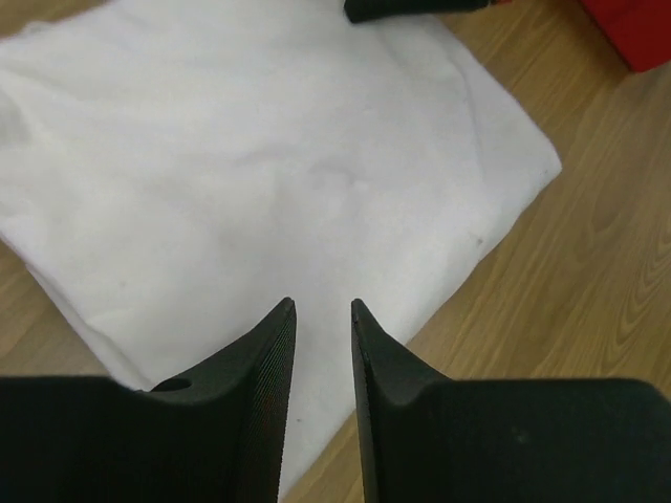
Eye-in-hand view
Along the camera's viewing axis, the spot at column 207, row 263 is 0.179 m out.
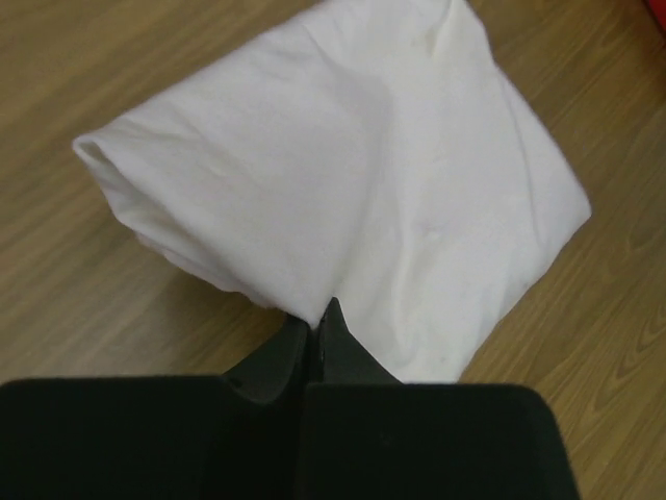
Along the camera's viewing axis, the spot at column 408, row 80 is 0.212 m out.
